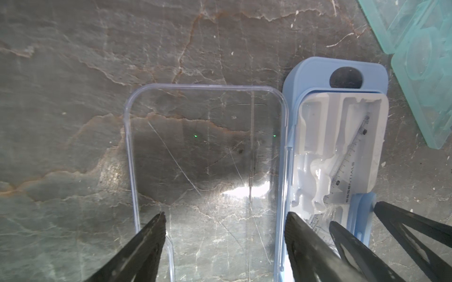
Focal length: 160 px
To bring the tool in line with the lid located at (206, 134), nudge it left.
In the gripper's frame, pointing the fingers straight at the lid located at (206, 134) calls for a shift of 1.3 cm to the left and 4.0 cm up.
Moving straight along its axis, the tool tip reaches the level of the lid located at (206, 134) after 3.6 cm.
